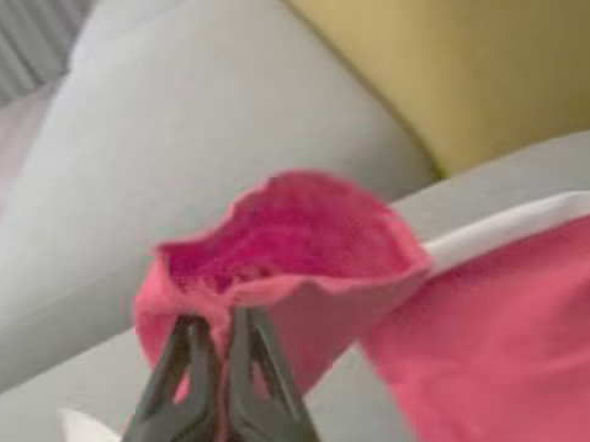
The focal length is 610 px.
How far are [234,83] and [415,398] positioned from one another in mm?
633

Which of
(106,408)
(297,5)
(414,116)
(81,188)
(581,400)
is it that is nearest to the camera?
(581,400)

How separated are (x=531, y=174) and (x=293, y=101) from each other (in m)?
0.34

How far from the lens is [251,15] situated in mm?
1079

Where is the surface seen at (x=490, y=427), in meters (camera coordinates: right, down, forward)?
(0.072, 0.077, 0.229)

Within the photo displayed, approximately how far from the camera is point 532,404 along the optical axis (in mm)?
227

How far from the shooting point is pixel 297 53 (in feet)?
2.73

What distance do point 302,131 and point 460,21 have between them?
0.20 meters

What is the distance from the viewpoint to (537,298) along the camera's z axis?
251 mm

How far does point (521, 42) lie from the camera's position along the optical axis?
491 millimetres

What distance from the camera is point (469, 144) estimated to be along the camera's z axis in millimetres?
565

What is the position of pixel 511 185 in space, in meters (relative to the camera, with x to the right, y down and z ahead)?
(0.138, -0.022, 0.416)

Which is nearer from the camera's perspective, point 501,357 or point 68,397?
point 501,357

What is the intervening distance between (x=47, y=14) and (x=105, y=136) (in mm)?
2751

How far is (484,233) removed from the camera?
0.27 metres

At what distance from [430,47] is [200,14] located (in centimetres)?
80.7

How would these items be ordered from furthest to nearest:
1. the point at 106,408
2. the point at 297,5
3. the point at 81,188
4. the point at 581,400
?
the point at 297,5
the point at 81,188
the point at 106,408
the point at 581,400

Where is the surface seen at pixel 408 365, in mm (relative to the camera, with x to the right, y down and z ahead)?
(48, 62, 263)

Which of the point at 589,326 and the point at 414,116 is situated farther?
the point at 414,116

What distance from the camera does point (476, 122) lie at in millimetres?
547

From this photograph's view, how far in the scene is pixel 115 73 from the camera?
1.13 meters
